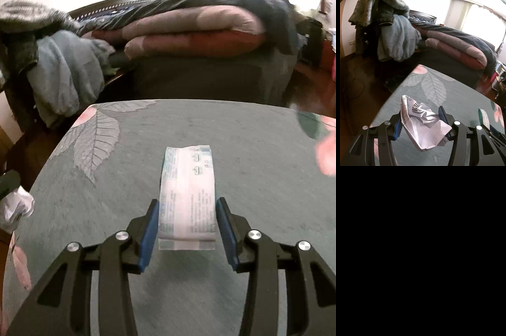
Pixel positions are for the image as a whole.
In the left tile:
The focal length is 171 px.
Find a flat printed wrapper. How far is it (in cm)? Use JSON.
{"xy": [187, 194], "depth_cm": 12.0}
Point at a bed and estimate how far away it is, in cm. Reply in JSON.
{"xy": [203, 39], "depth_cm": 40.1}
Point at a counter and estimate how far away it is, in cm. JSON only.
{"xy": [258, 147], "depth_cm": 20.8}
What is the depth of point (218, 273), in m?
0.123
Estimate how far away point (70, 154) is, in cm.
24.0
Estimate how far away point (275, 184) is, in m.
0.171
